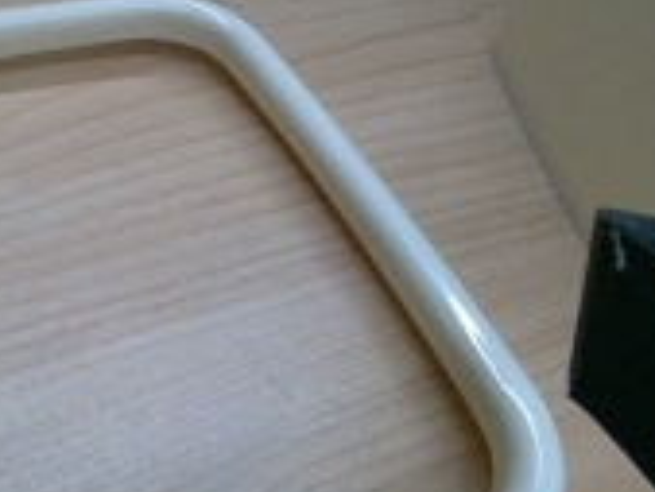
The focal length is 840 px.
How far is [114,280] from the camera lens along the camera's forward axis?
0.17m

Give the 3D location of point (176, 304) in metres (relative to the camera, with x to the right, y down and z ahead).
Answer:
(-0.031, 0.012, 0.167)

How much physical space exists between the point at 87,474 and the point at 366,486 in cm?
4.9

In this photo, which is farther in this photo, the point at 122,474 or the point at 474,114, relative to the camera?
the point at 474,114

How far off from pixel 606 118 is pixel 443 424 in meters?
0.09

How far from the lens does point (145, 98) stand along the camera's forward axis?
205mm

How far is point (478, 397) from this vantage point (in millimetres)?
158

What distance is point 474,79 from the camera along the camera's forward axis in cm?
24.3

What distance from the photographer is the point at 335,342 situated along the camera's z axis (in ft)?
0.56

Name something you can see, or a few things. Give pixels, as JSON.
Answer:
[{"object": "cream rounded-square plastic ring", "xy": [319, 133]}]

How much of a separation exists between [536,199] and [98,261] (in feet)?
0.36

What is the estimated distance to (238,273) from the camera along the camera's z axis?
176 mm

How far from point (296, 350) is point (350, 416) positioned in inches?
0.65

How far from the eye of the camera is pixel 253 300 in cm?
17.2

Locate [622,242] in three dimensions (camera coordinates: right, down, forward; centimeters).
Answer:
(3.0, -0.1, 9.4)

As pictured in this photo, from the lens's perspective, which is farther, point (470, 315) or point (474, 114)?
point (474, 114)

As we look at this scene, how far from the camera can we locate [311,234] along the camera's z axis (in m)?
0.19

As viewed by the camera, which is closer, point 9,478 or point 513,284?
point 9,478
